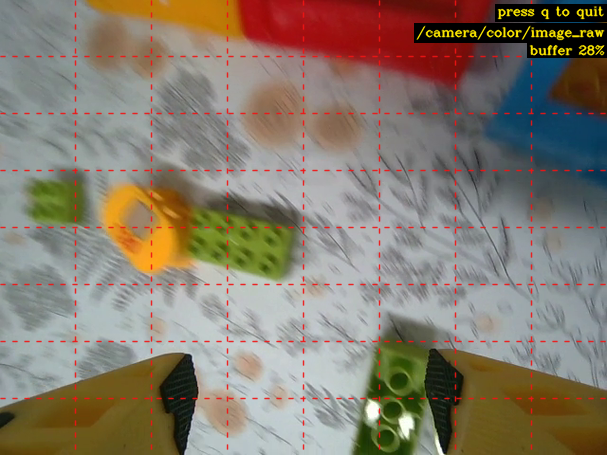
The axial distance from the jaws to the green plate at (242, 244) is 125 mm.
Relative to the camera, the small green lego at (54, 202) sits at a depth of 262 mm.
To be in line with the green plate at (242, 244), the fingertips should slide 38 mm to the left.
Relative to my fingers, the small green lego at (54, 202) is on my left.
